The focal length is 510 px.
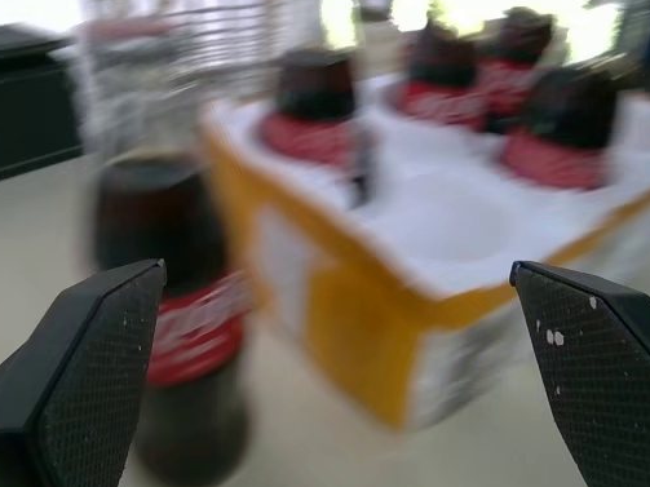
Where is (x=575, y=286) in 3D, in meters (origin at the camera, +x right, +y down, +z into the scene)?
(0.042, 0.007, 0.087)

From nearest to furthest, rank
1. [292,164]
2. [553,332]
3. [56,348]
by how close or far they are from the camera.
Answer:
1. [56,348]
2. [553,332]
3. [292,164]

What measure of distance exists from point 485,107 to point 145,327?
247 millimetres

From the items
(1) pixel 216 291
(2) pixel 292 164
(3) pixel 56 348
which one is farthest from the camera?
(2) pixel 292 164

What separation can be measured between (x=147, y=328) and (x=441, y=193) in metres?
0.169

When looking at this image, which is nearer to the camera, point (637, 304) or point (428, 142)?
point (637, 304)

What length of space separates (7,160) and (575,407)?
0.440 metres

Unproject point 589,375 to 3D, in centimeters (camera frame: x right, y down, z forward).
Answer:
(4.0, 2.0, 8.1)

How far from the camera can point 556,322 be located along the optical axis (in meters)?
0.091

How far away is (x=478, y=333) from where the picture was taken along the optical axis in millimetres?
208

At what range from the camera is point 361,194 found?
22.2 centimetres

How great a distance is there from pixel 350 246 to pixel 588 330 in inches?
4.80

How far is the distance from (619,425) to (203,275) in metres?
0.117

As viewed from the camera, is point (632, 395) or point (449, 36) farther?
point (449, 36)

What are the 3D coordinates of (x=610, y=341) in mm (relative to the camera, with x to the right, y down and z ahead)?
(41, 14, 76)

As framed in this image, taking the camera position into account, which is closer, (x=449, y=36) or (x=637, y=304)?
(x=637, y=304)

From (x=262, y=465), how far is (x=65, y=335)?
174 millimetres

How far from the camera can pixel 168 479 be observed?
8.15 inches

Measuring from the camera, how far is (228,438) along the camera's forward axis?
0.699ft

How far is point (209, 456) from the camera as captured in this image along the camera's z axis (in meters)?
0.208

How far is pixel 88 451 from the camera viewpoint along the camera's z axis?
6.5cm

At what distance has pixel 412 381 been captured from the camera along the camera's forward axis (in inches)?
8.27

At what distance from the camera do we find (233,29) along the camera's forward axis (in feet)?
1.604
